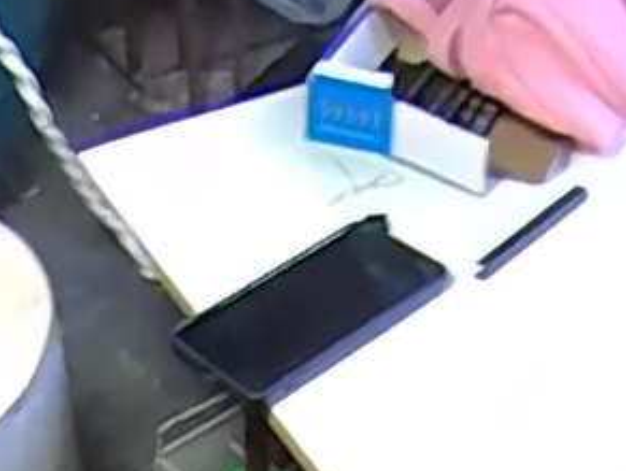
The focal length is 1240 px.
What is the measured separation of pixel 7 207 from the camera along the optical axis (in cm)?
132.7

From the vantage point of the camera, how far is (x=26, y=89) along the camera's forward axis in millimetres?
553

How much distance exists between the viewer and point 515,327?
2.525 feet

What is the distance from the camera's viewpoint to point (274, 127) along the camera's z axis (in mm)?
1014

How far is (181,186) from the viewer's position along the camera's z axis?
0.979m

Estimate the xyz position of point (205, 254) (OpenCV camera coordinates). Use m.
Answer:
(-0.089, 0.016, 1.026)

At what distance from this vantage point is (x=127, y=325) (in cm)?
136.3

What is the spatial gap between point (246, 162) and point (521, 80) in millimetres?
298

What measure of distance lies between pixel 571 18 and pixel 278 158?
0.325m

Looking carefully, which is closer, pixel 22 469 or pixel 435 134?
pixel 22 469

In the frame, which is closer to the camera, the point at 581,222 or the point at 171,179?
the point at 581,222

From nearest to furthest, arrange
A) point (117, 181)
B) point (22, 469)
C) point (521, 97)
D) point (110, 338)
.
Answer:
point (22, 469), point (521, 97), point (117, 181), point (110, 338)

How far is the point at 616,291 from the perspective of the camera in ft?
2.633

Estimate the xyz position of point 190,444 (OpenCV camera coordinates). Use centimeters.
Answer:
(-10.6, 18.2, 106.6)

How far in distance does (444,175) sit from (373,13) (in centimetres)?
14.0

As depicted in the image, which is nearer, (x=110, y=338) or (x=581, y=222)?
(x=581, y=222)

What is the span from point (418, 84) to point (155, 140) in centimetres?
20.1

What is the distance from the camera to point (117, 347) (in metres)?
1.324

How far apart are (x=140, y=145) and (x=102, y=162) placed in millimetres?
43

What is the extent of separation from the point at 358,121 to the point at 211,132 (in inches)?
6.62

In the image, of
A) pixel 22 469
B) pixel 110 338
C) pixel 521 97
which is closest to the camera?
pixel 22 469

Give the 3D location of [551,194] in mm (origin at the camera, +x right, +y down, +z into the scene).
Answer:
(149, -25, 809)

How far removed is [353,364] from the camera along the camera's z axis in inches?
28.08
